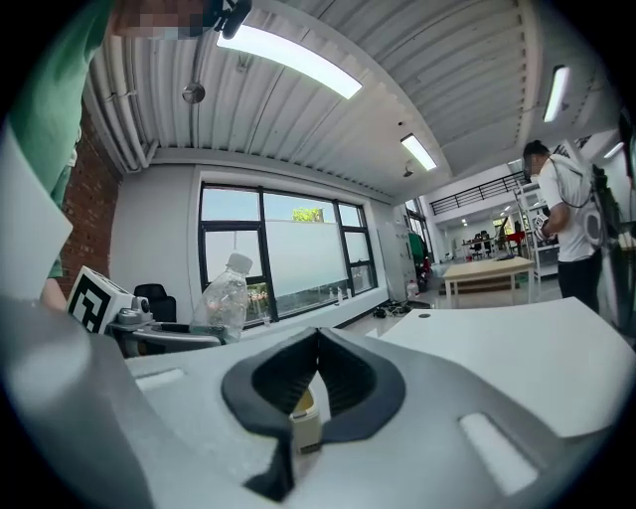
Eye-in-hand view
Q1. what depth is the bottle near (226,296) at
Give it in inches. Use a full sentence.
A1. The estimated depth of the bottle near (226,296) from the camera is 6.2 in.

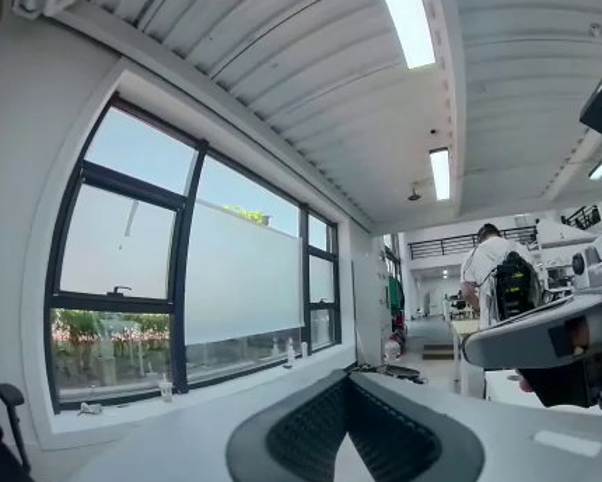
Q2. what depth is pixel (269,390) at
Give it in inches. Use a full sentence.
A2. The estimated depth of pixel (269,390) from the camera is 62.2 in.

